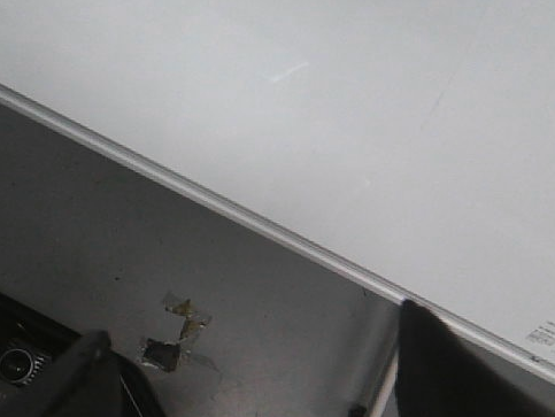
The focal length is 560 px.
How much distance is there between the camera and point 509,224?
366 mm

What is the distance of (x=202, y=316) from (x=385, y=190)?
76.3cm

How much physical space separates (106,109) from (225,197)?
0.356 feet

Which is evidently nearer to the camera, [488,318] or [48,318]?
[488,318]

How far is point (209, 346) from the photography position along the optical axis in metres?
1.069

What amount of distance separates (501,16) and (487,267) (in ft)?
0.574

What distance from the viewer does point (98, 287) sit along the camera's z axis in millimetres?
1065

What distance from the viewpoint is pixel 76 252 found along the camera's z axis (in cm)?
107.2

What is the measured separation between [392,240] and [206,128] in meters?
0.154

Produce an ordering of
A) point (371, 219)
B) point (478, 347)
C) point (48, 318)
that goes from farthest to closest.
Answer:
point (48, 318)
point (478, 347)
point (371, 219)

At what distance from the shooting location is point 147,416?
0.979 meters

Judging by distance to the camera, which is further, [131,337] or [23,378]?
[131,337]

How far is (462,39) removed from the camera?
301mm

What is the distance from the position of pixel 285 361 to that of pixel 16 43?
2.694 feet

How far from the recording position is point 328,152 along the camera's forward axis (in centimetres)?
37.4

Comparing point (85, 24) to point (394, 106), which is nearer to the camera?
point (394, 106)

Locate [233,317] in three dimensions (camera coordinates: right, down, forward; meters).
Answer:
(-0.084, 0.210, 1.083)

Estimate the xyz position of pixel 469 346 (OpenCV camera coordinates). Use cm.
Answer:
(14.9, 10.8, 45.1)

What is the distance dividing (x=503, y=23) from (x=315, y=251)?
0.209 metres

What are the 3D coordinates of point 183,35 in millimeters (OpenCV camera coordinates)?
(-58, -107, 349)

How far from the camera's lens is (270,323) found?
108.8cm

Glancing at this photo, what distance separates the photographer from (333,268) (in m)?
0.439

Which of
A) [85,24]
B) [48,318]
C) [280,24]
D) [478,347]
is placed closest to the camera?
[280,24]
